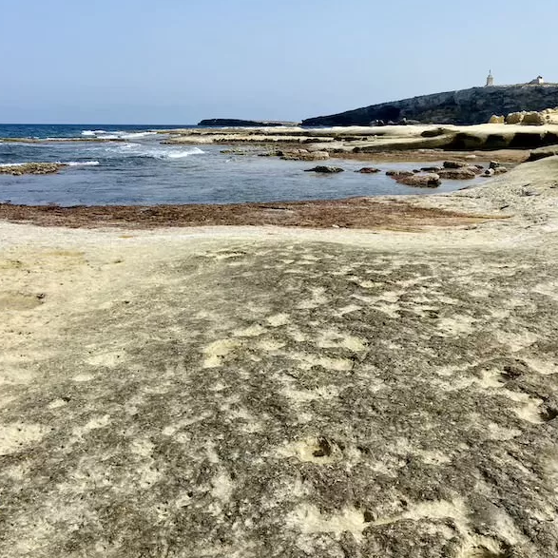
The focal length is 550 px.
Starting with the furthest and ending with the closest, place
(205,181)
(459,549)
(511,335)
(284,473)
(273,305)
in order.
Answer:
(205,181), (273,305), (511,335), (284,473), (459,549)

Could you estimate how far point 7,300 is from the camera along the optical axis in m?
8.44

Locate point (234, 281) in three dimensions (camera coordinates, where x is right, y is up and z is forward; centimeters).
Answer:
(-66, -4, 817)

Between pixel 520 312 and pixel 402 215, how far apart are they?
36.9 feet

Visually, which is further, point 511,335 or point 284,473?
point 511,335

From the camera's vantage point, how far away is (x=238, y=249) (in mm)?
10255

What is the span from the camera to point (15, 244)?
1237 cm

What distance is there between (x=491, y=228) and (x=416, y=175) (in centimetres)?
1812

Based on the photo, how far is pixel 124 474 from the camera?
3.86 m

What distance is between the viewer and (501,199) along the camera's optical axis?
1914 centimetres

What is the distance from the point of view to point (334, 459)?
395 centimetres

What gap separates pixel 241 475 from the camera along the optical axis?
377cm

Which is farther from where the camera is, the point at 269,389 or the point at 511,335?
the point at 511,335

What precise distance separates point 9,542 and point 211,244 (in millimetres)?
8120

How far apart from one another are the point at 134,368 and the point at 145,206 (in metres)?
15.8

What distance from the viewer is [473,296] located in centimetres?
700

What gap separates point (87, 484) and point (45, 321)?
4.09 metres

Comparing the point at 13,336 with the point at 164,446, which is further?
the point at 13,336

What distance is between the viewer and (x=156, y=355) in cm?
579

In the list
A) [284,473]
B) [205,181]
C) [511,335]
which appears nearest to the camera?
[284,473]

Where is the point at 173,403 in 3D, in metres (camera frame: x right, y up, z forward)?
(-0.91, -1.07, 4.76)

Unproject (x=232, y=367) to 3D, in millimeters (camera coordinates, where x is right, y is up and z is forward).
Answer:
(-451, -857, 5371)

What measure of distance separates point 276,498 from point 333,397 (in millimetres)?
1364
